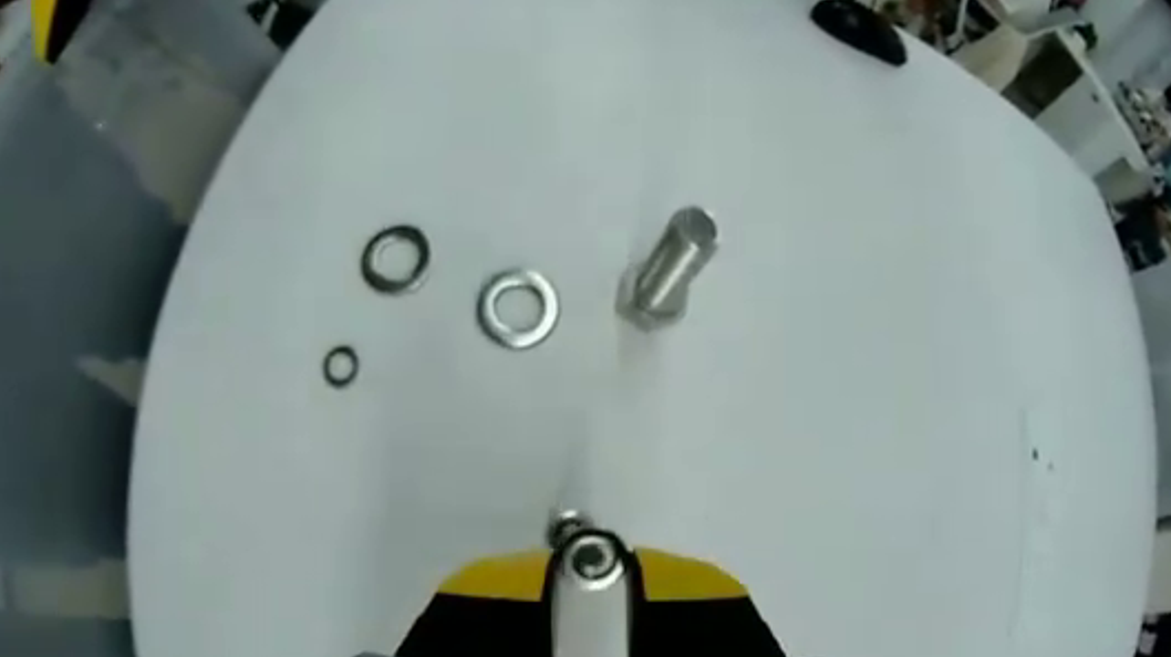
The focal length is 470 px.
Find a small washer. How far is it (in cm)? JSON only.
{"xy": [514, 279], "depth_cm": 20.7}
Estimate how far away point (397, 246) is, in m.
0.207
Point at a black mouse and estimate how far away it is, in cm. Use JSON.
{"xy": [840, 16], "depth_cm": 29.6}
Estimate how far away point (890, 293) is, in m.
0.235
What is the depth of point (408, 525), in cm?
17.3
